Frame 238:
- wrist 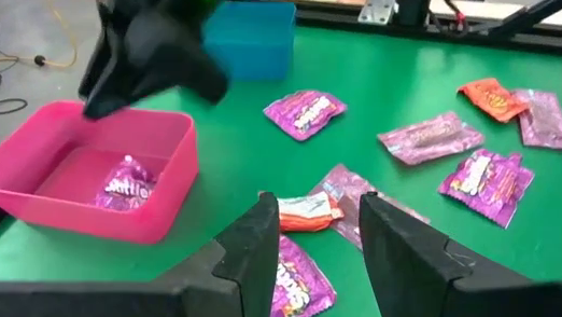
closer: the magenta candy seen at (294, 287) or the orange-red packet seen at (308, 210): The magenta candy.
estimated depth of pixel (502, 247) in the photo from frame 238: 12.2 in.
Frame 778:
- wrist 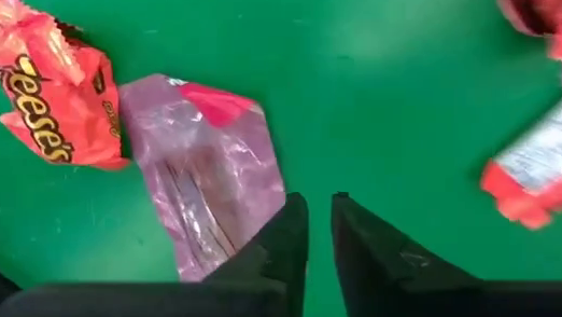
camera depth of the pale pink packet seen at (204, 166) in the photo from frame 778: 6.6 in.
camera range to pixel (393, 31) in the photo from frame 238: 22.4 in.
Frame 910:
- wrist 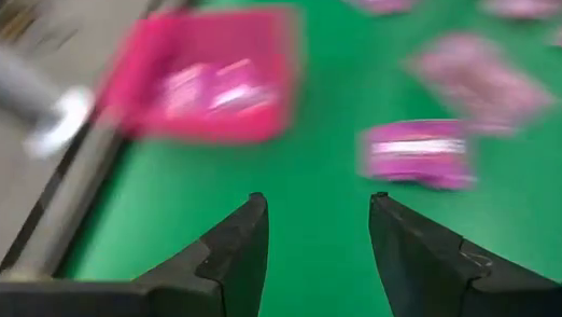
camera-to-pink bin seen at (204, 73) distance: 16.1 in.
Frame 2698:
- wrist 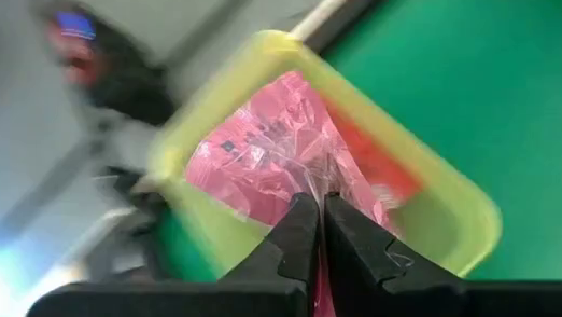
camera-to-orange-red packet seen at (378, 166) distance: 9.2 in.
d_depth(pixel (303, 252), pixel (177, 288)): 1.3 in.
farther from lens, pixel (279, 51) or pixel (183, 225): Pixel (183, 225).
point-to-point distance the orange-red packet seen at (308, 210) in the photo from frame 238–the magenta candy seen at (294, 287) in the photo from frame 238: 2.9 in.
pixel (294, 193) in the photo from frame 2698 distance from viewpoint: 4.5 in.
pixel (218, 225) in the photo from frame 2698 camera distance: 9.6 in.
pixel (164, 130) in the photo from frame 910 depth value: 13.6 in.
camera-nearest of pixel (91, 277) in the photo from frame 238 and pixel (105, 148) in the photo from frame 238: Pixel (91, 277) in the photo from frame 238.
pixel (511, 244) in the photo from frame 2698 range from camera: 8.1 in.
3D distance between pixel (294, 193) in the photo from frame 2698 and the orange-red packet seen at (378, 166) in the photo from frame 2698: 5.2 in.
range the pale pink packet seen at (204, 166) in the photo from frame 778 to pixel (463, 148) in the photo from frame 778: 4.8 in.
